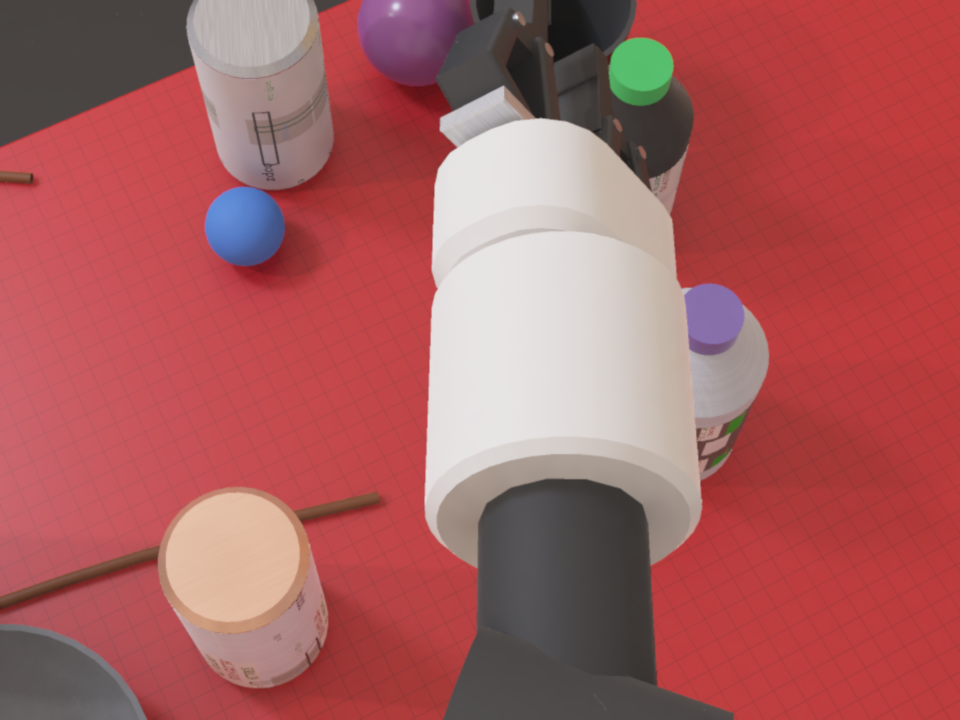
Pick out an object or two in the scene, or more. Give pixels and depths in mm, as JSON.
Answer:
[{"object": "can", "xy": [245, 586], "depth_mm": 704}]

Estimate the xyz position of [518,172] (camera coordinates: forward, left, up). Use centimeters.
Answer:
(44.3, -1.0, 5.1)

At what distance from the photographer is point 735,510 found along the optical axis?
84.9cm

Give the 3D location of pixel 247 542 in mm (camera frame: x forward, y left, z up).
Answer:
(711, 101, -79)

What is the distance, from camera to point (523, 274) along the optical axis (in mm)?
426

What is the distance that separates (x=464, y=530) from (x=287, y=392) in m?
0.458

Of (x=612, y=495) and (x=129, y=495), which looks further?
(x=129, y=495)

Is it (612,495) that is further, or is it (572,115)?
(572,115)

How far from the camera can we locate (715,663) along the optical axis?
0.817 m

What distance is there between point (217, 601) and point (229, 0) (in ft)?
1.014

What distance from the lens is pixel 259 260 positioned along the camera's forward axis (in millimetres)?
879

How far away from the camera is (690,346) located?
74.0cm

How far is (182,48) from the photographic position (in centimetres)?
190.9

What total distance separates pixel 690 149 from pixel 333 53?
21.5 cm

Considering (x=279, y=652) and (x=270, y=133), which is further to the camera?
(x=270, y=133)

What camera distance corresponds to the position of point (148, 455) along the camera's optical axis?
85.5 cm

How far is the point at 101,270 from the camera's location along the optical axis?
897mm

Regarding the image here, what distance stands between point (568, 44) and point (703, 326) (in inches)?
10.42
